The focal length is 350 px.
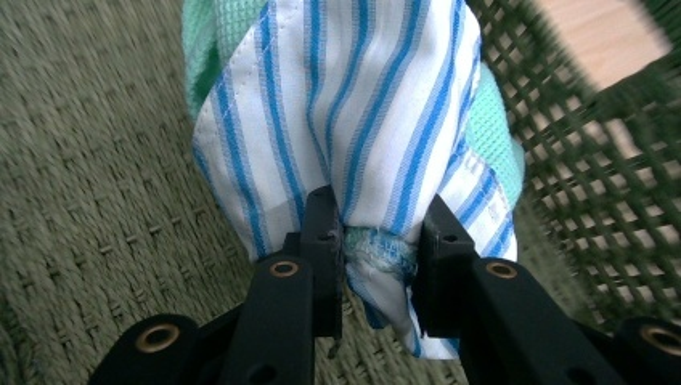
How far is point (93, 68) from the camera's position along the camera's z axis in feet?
0.580

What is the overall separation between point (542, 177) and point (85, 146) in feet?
0.777

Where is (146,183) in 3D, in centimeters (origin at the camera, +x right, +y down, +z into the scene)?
(-9.4, -0.4, 16.9)

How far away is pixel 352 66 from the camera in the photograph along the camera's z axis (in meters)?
0.087

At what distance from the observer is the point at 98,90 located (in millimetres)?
174

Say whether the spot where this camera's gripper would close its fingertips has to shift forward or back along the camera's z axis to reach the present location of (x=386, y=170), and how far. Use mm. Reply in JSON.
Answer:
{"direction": "back", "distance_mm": 33}

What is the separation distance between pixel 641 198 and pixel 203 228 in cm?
19.9

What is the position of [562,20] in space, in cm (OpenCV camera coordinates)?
(16.7, -13.0, 26.0)

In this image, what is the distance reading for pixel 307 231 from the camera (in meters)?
0.080

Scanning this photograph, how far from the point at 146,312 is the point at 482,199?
0.482 feet

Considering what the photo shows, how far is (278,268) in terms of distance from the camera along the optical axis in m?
0.073

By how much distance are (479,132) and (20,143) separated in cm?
19.8

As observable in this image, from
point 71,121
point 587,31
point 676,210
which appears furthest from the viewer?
point 587,31

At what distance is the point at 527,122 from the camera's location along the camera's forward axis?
186 millimetres

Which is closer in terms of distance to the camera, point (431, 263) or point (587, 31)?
point (431, 263)

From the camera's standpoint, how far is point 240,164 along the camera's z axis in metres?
0.093

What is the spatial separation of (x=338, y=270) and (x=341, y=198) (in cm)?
1.9

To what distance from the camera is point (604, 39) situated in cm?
26.4

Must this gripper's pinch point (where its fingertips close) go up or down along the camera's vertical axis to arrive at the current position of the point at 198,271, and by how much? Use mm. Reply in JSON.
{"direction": "down", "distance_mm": 30}

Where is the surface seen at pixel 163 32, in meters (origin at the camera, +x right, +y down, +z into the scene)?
(-0.097, -0.088, 0.189)

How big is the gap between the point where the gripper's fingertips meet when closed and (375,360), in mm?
93

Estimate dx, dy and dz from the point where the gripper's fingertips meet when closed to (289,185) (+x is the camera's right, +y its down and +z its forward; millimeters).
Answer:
(-24, -10, -17)

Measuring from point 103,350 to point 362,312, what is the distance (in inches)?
4.51

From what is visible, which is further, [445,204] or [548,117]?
[548,117]

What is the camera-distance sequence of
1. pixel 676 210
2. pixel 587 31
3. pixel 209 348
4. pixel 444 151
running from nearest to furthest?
pixel 209 348
pixel 444 151
pixel 676 210
pixel 587 31

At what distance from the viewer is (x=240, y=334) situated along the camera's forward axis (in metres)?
0.054

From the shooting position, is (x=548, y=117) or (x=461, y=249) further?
(x=548, y=117)
